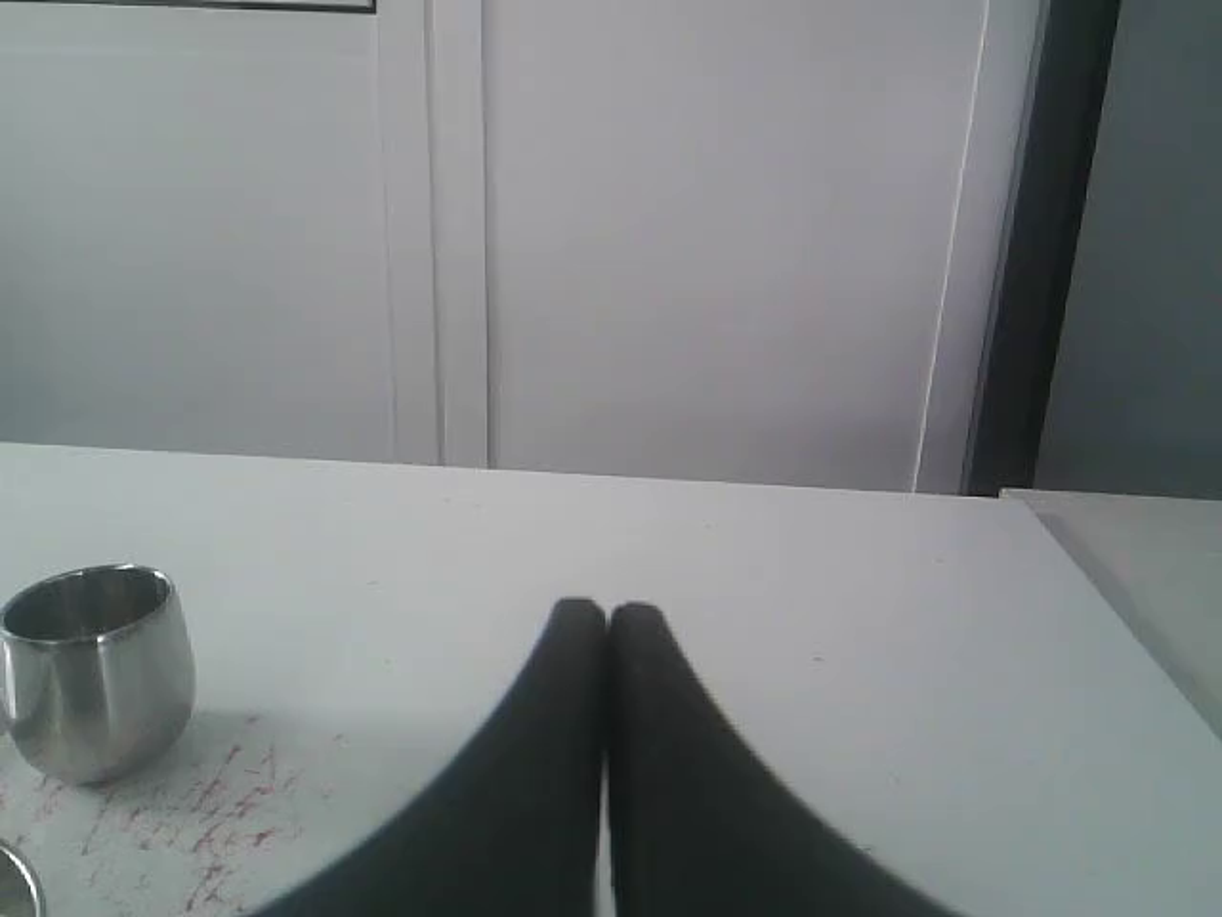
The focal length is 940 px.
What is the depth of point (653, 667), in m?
0.094
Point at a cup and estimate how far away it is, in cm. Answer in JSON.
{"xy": [96, 669], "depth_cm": 39.0}
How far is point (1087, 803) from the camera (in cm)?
43.4
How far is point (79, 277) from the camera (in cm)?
119.6
